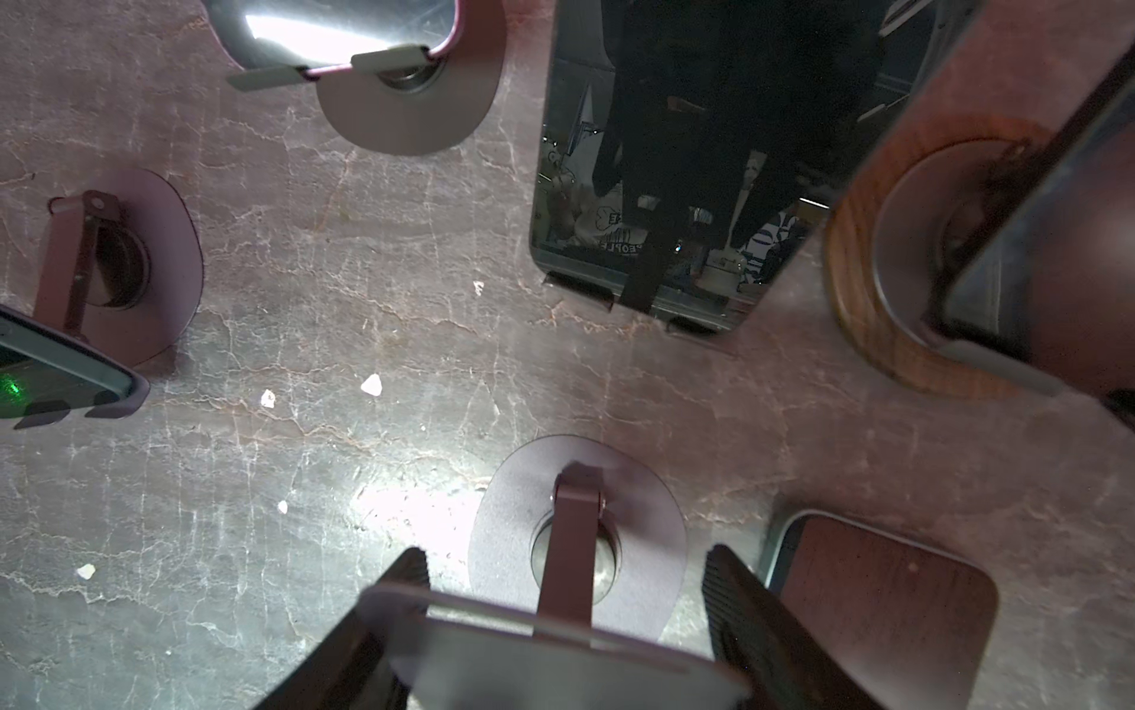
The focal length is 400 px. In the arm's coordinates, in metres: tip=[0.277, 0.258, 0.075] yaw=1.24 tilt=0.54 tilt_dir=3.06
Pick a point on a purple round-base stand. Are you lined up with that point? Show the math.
Purple round-base stand: at (510, 491)
Where the gripper would land: (576, 506)
Error right in the picture ≈ -0.028 m
Error up in the picture ≈ -0.001 m
Picture right, in the arm's axes = (cos(yaw), sin(yaw)) = (cos(1.24), sin(1.24)) = (0.325, 0.946)
Picture up, in the arm's axes = (-sin(yaw), cos(yaw)) = (-0.946, 0.325)
Move = error right × picture right + error up × picture up = -0.028 × (0.325, 0.946) + (-0.001) × (-0.946, 0.325) = (-0.008, -0.027) m
Goal = tip + move = (0.277, 0.258) + (-0.008, -0.027) = (0.269, 0.231) m
Length of the move = √((-0.008)² + (-0.027)²) = 0.028 m
Lined up (within 0.02 m)? 0.028 ≥ 0.02, so no
